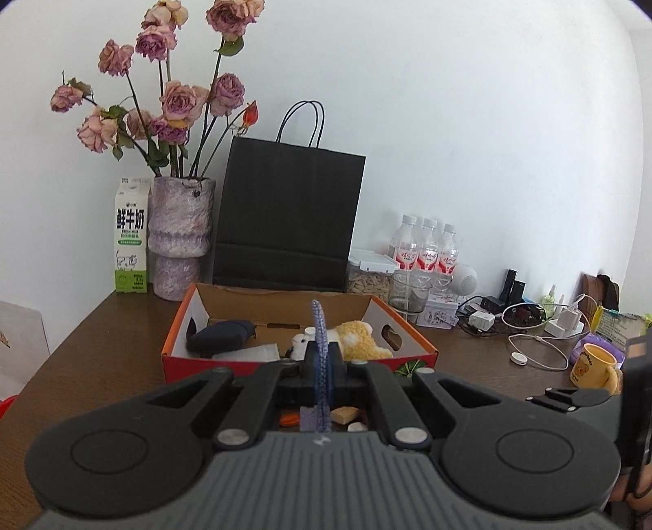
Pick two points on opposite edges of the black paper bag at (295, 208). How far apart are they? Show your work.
Physical size ~ 24.8 cm
Edges: (221, 197), (355, 218)
Size in pixels = sqrt((355 - 221)**2 + (218 - 197)**2) = 136 px
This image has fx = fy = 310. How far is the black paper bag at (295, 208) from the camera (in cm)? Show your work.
Depth = focal length * physical size / size in pixels = 310 * 24.8 / 136 = 56.5 cm
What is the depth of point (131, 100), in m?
0.496
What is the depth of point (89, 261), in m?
0.592
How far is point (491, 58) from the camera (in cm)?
60.8
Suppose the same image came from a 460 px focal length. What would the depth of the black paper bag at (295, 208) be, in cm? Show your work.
Depth = focal length * physical size / size in pixels = 460 * 24.8 / 136 = 83.9 cm
